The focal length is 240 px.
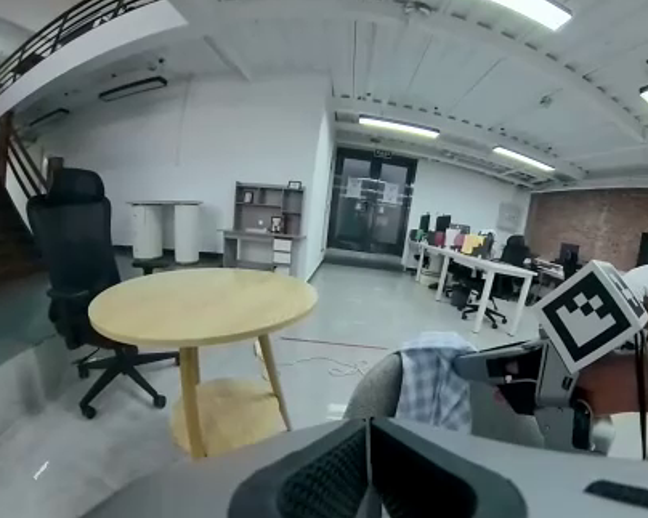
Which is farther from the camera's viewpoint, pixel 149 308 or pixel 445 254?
pixel 445 254

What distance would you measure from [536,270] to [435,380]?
201.43 inches

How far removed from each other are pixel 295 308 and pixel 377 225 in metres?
5.19

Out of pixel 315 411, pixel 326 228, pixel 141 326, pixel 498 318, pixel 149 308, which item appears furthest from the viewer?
pixel 326 228

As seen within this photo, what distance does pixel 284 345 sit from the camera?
170.9 cm

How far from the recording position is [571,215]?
329.6 centimetres

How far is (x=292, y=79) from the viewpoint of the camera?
2855 millimetres

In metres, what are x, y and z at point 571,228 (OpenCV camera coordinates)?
(4.651, -0.796, 3.268)

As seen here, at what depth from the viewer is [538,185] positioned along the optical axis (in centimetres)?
424.1

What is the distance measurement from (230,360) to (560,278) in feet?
16.66

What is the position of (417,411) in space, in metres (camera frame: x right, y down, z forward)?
(0.102, 0.170, 0.224)

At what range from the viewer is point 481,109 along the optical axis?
2.77 m

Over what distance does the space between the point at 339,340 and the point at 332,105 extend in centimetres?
343.0

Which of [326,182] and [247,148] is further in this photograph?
[326,182]

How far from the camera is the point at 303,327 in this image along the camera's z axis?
2.04 m

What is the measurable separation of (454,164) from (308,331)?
15.603 ft

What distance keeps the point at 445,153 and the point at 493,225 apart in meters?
2.04

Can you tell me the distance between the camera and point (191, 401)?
519 mm

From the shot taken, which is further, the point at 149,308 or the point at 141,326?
the point at 149,308

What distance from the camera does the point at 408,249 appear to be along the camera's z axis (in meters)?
5.26

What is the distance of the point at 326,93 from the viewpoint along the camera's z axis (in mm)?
2908

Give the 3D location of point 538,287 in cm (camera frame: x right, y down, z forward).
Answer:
(433.1, 44.9, 379.0)

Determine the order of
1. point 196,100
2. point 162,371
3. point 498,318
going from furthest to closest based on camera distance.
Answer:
1. point 196,100
2. point 498,318
3. point 162,371
